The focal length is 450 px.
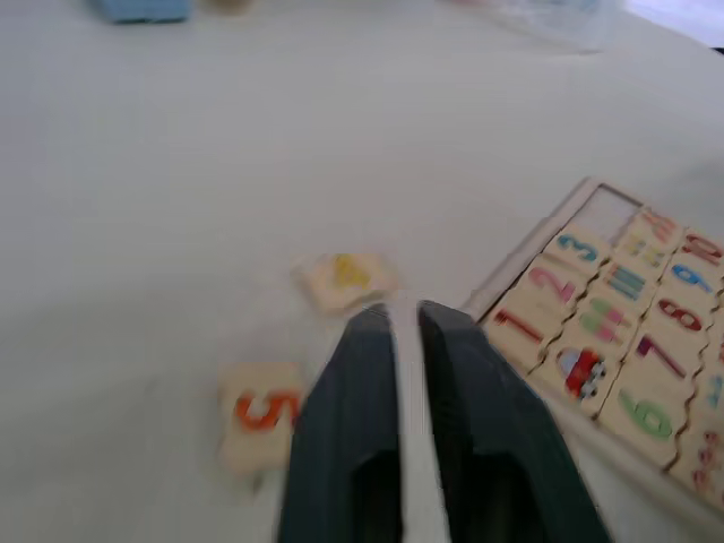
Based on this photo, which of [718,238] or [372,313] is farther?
[718,238]

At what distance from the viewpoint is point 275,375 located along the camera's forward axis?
6.02 inches

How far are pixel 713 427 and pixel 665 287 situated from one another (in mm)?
79

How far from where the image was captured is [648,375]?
7.28 inches

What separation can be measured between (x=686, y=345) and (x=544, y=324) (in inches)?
2.78

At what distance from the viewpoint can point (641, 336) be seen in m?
0.20

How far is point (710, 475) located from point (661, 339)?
61 mm

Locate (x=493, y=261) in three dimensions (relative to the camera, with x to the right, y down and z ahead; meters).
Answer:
(0.066, -0.004, 0.221)

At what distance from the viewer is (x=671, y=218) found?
280 mm

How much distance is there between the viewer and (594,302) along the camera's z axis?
211 millimetres

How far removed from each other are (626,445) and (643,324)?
0.07 m

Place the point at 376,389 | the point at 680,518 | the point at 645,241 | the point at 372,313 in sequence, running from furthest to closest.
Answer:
1. the point at 645,241
2. the point at 680,518
3. the point at 372,313
4. the point at 376,389

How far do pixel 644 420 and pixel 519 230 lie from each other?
11.1 centimetres

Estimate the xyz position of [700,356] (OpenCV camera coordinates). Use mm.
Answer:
(155, 40, 199)

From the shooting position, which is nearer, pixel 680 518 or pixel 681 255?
pixel 680 518

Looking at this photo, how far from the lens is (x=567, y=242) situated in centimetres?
24.1

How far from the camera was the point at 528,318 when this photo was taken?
19.5 centimetres

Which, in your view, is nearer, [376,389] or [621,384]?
[376,389]

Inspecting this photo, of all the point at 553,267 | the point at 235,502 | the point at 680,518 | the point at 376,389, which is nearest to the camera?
the point at 376,389

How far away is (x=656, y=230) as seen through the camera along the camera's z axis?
267mm

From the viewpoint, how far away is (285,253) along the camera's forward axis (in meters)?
0.20

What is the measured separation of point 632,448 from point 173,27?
1.295 feet

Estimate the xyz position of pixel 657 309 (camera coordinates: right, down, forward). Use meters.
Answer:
(0.146, 0.019, 0.215)
